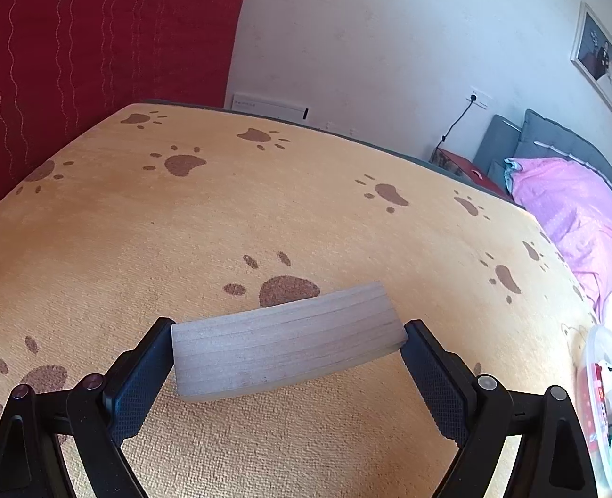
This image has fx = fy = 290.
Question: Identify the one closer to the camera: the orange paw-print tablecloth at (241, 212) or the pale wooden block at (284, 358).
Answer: The pale wooden block is nearer.

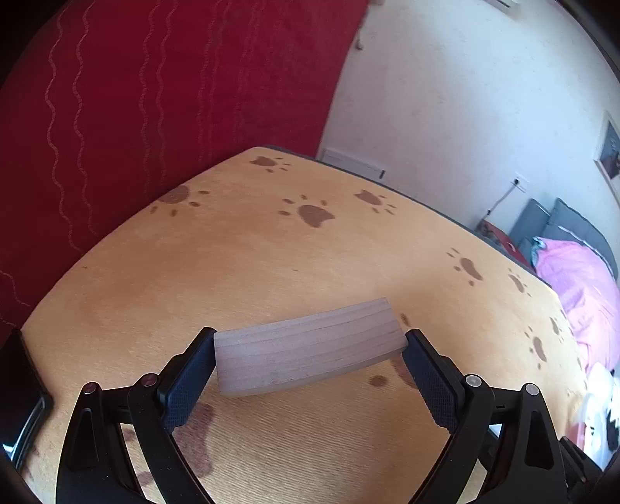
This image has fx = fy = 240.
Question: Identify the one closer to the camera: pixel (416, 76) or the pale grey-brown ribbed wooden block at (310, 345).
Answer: The pale grey-brown ribbed wooden block at (310, 345) is nearer.

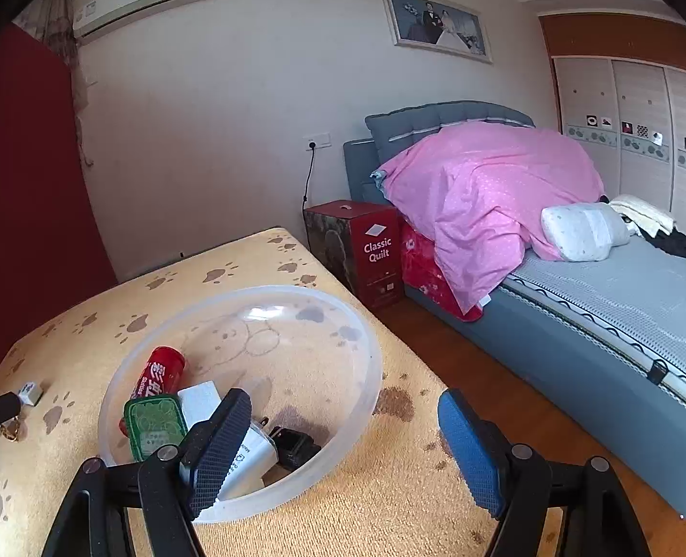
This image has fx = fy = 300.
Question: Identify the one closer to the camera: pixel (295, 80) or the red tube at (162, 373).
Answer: The red tube at (162, 373) is nearer.

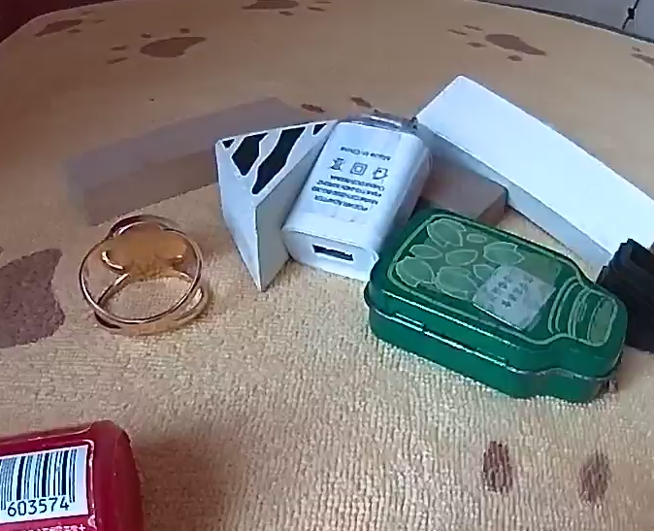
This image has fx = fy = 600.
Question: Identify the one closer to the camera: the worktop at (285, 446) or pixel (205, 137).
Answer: The worktop at (285, 446) is nearer.

